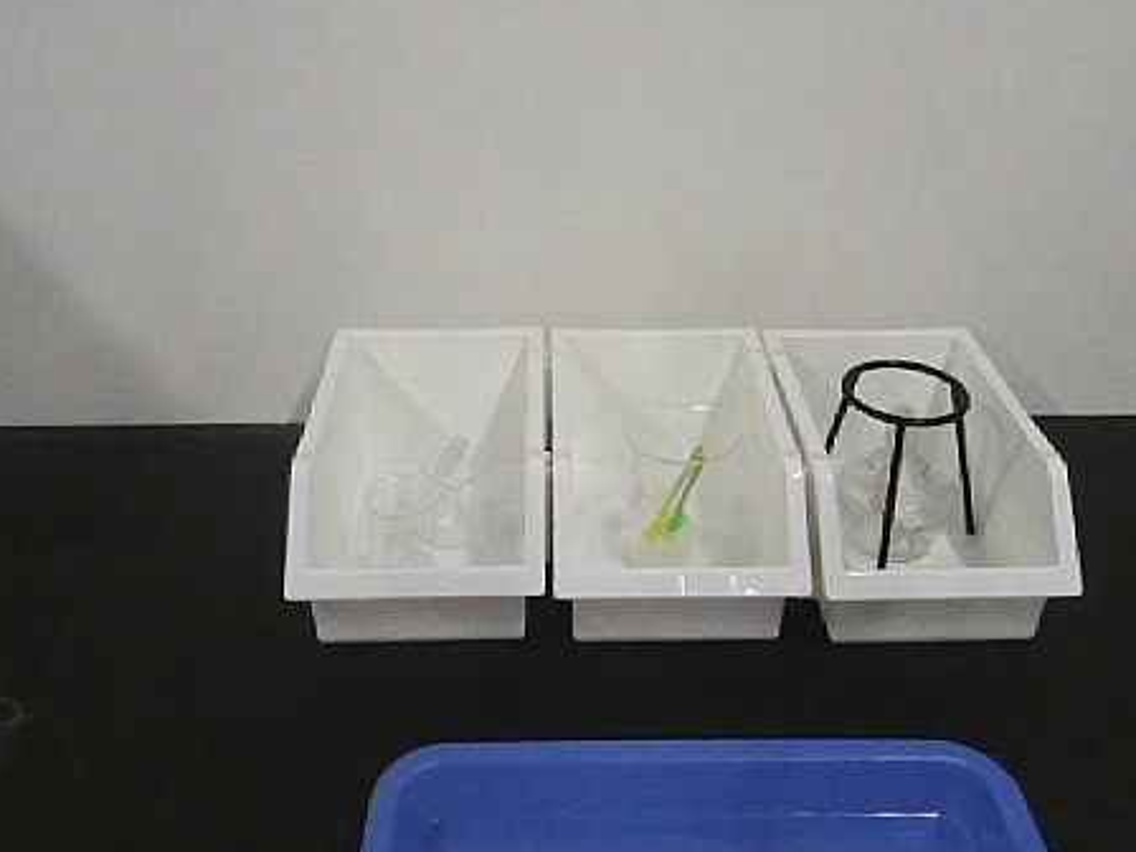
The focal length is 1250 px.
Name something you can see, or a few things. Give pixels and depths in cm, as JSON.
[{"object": "yellow green dropper", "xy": [670, 521], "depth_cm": 85.8}, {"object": "black wire tripod stand", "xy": [850, 404], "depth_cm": 92.7}, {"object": "glassware in left bin", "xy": [424, 518], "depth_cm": 85.4}, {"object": "glass beaker in middle bin", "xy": [673, 465], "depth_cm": 94.0}, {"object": "glass flask in right bin", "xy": [926, 533], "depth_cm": 86.6}]
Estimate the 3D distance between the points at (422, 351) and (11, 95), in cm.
35.4
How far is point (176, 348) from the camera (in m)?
0.990
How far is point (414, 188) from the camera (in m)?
0.939
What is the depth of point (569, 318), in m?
0.988
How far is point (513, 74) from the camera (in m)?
0.909
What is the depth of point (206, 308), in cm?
97.8
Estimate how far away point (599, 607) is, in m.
0.757
